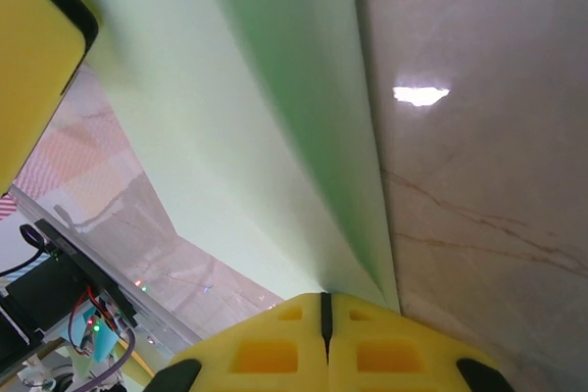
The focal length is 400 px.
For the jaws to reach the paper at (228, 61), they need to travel 2cm left, 6cm up and 0cm forward.
